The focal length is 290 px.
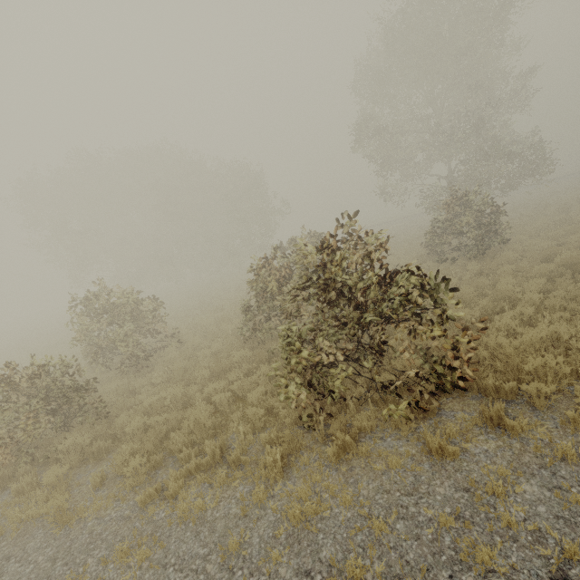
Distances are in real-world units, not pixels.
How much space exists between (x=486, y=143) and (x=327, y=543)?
91.0 feet

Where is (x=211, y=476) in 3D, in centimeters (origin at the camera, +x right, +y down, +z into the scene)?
(-140, 333, 518)

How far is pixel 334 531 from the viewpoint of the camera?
3.72 m

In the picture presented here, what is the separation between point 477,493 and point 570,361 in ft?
11.0

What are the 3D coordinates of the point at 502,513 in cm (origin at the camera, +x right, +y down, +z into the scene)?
(240, 252, 327)

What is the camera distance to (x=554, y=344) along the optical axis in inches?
242

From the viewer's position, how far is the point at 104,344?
34.4 feet

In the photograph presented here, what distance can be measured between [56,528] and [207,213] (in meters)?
33.3

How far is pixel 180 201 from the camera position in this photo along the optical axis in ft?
105

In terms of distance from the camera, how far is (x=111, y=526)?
15.5 ft

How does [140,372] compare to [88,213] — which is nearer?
[140,372]

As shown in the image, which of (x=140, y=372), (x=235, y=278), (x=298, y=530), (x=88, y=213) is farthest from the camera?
(x=88, y=213)

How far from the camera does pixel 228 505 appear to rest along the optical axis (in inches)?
178

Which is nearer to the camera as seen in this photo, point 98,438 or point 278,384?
point 278,384

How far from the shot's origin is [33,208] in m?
29.7

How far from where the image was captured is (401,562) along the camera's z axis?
10.0ft

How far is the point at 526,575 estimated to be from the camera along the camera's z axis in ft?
9.31

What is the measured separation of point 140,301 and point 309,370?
9228 mm

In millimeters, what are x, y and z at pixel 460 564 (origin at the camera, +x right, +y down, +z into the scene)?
(1802, 2891, 3059)

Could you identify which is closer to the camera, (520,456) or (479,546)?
(479,546)

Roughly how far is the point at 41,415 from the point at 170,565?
5638 millimetres

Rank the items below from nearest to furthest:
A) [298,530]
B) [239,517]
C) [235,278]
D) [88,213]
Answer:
[298,530] < [239,517] < [235,278] < [88,213]

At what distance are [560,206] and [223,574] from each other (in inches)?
1031
